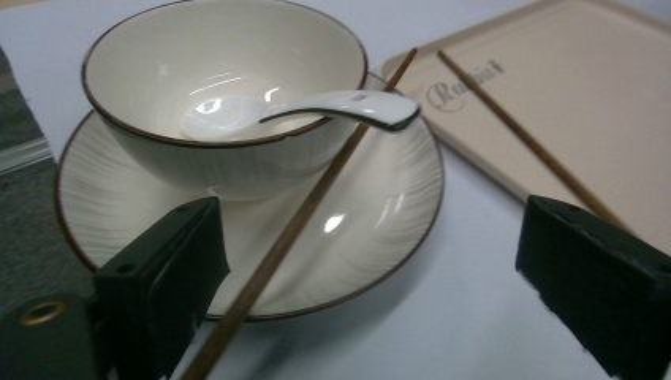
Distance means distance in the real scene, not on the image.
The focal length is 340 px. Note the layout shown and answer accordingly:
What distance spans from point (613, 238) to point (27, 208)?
1.015 meters

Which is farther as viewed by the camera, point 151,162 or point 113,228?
point 113,228

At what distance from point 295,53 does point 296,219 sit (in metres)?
0.090

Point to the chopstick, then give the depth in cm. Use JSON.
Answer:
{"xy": [296, 217], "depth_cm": 17.4}

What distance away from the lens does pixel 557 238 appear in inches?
3.13

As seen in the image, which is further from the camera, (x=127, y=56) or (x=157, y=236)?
(x=127, y=56)

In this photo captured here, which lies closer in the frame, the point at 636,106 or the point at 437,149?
the point at 437,149

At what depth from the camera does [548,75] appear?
0.305m

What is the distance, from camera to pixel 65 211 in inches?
5.68

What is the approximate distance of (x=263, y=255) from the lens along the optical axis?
164mm

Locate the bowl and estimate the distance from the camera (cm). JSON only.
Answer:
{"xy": [230, 95], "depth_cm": 19.0}

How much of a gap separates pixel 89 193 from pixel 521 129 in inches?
10.71

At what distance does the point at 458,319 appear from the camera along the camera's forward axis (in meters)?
0.160

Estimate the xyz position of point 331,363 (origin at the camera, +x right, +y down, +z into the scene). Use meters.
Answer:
(-0.002, 0.072, 0.142)

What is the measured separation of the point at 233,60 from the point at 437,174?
0.128 metres

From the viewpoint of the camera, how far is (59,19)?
28.4 centimetres

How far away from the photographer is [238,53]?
190 mm

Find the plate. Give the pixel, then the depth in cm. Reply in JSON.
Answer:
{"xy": [380, 238], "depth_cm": 17.0}

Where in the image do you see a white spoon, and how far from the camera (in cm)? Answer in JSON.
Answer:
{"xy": [317, 111], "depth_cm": 12.4}

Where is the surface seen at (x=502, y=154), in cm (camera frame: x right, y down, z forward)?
(11.3, -2.4, 23.2)

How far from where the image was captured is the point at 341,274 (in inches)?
6.13
